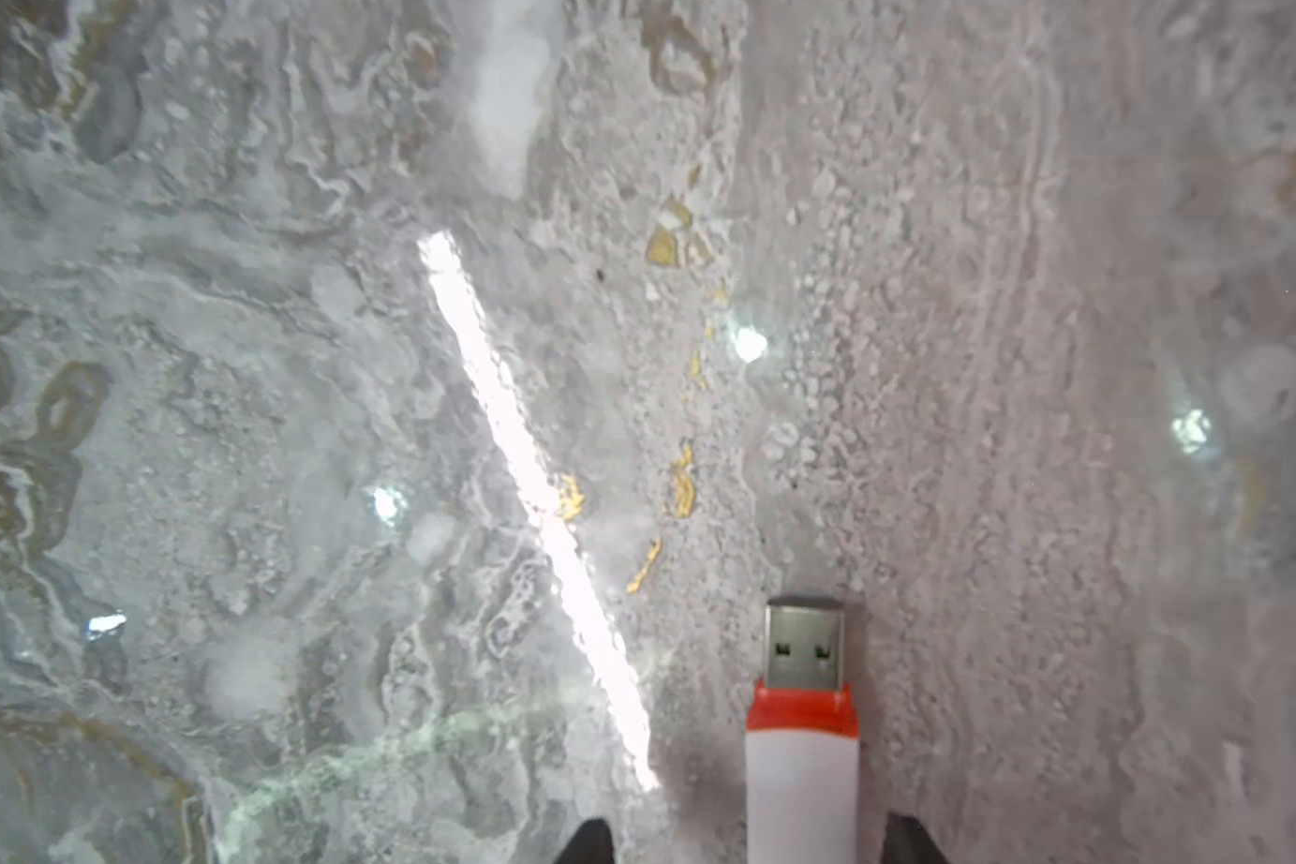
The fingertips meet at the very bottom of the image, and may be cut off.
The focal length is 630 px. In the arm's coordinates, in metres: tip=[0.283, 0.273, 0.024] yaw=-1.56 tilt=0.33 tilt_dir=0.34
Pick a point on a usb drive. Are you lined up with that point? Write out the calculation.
Usb drive: at (799, 824)
Going straight down, the gripper lands at: (748, 841)
Error right in the image ≈ 0.008 m
Error up in the image ≈ 0.004 m
Image right, in the arm's axes = (cos(yaw), sin(yaw)) = (cos(-1.56), sin(-1.56)) = (0.011, -1.000)
Image up, in the arm's axes = (-sin(yaw), cos(yaw)) = (1.000, 0.011)
Move = error right · image right + error up · image up = 0.008 · (0.011, -1.000) + 0.004 · (1.000, 0.011) = (0.004, -0.008) m
Target = tip + move = (0.283, 0.273) + (0.004, -0.008) = (0.287, 0.265) m
Distance to move = √(0.004² + (-0.008)²) = 0.009 m
Lined up (within 0.02 m)? 0.009 < 0.02, so yes
